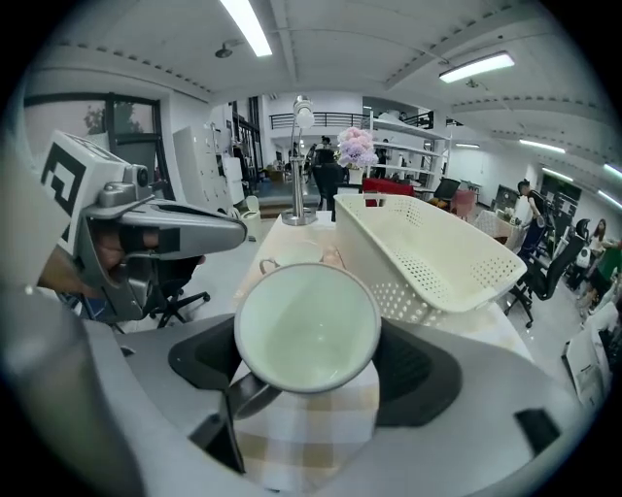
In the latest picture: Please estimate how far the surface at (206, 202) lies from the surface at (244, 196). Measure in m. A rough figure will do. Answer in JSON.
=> {"estimate_m": 1.4}
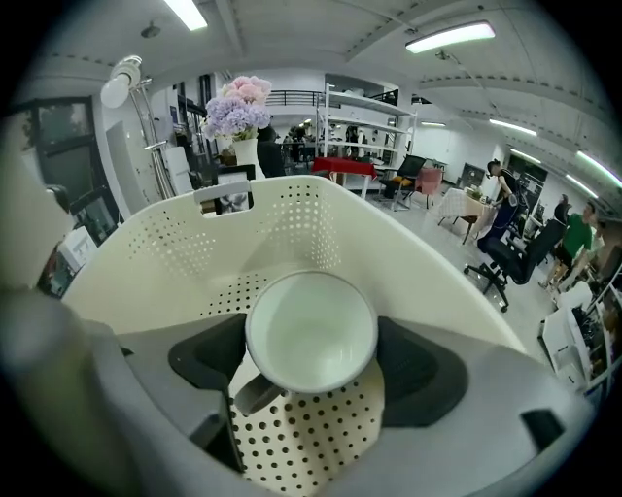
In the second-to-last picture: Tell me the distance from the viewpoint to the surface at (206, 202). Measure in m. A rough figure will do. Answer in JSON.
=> {"estimate_m": 2.1}
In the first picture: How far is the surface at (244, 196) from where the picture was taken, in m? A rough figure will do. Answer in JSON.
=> {"estimate_m": 3.4}
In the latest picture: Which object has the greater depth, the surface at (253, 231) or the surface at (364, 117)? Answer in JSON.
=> {"estimate": "surface at (364, 117)"}
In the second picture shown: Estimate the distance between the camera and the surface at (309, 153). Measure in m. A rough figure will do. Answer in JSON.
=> {"estimate_m": 3.7}
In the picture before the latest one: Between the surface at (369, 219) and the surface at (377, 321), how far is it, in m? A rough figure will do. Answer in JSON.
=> {"estimate_m": 0.4}
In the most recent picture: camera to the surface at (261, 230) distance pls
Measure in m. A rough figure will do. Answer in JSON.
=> {"estimate_m": 0.2}
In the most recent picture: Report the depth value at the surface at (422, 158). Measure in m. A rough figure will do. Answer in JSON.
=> {"estimate_m": 1.8}
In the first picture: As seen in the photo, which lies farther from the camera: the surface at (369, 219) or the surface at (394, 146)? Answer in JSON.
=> {"estimate": "surface at (394, 146)"}
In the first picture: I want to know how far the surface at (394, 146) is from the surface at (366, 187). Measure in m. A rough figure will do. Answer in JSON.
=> {"estimate_m": 1.2}
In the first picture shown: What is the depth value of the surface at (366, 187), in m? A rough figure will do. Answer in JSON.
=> {"estimate_m": 2.1}
